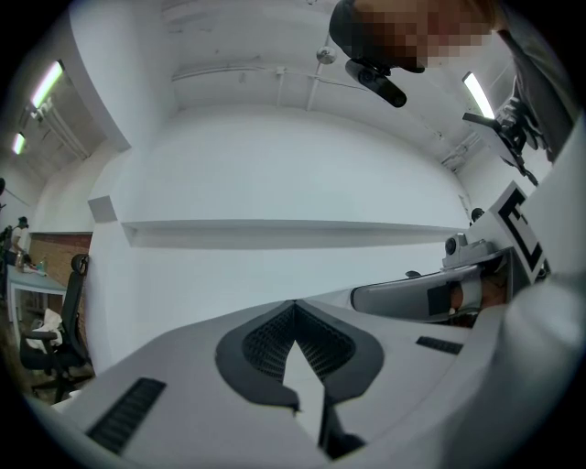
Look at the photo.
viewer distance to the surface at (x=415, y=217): 112.2 centimeters
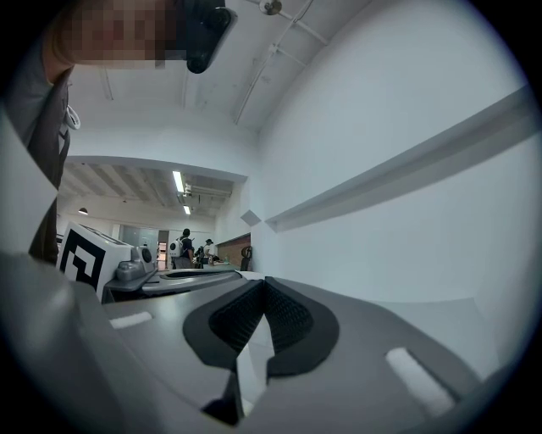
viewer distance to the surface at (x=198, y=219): 505.2 centimeters
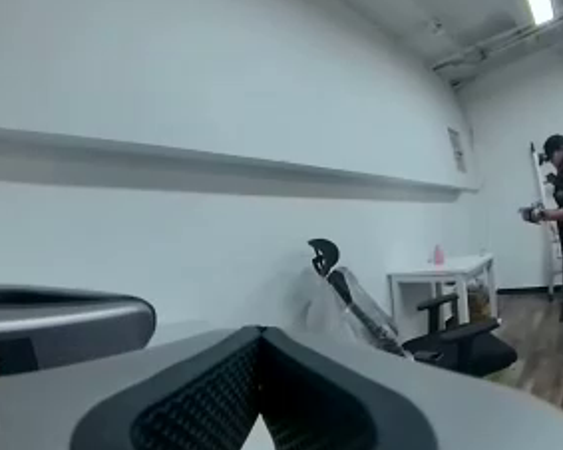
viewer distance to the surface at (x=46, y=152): 97.8 centimeters
